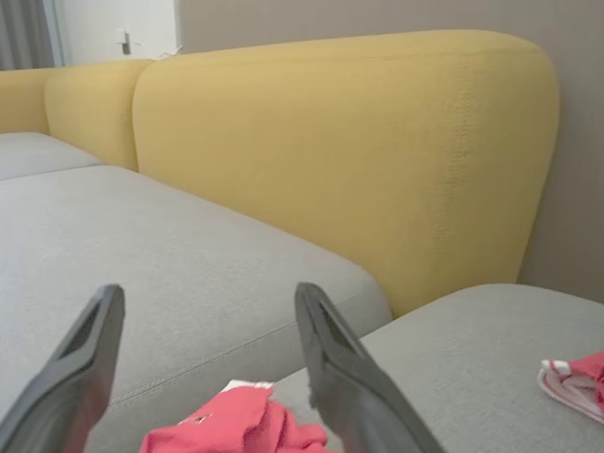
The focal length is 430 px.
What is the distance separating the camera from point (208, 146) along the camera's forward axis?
42.77 inches

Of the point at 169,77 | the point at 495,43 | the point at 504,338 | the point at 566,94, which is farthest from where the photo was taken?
the point at 169,77

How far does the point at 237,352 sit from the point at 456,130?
427 mm

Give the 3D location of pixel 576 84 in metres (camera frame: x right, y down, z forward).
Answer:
(0.441, -0.231, 0.820)

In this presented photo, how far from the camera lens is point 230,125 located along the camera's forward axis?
1001 mm

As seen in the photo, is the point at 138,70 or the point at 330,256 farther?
the point at 138,70

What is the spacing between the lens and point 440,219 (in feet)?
2.281

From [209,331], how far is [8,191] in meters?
0.834

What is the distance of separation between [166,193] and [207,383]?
0.649 meters

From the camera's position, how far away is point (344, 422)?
0.260 feet

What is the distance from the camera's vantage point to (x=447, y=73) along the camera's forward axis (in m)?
0.663

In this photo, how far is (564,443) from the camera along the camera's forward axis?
34.3 cm

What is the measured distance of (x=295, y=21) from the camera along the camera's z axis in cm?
123.6

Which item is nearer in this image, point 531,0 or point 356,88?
point 356,88

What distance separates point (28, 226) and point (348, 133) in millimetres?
623

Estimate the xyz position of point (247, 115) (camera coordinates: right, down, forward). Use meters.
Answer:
(-0.118, -0.237, 0.944)

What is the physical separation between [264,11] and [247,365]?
3.724 ft

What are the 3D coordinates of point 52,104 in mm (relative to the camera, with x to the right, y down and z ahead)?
(-1268, -642, 2055)

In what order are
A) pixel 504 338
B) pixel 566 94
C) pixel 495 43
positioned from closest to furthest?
pixel 504 338 → pixel 495 43 → pixel 566 94

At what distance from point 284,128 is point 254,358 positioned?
0.498 metres

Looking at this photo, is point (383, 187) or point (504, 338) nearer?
point (504, 338)

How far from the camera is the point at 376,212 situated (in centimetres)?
74.6

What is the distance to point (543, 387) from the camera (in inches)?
15.75
